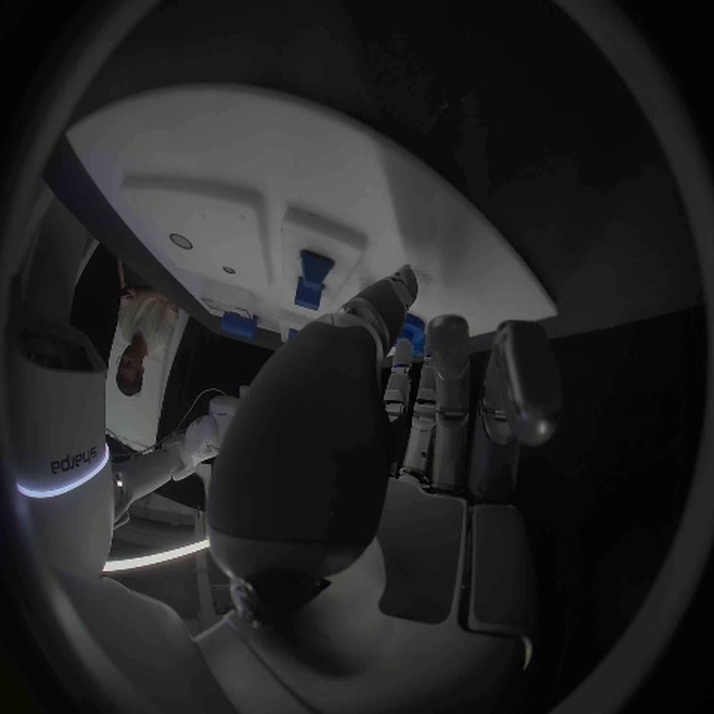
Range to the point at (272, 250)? 5.6 inches, roughly.
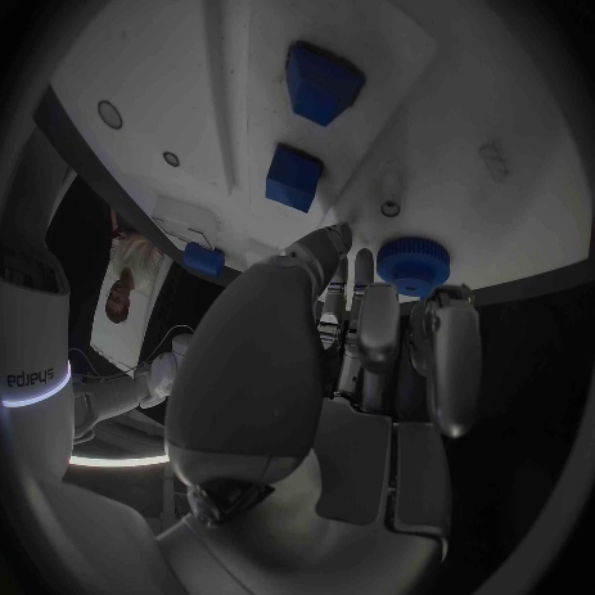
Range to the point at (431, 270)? 4.1 inches, roughly.
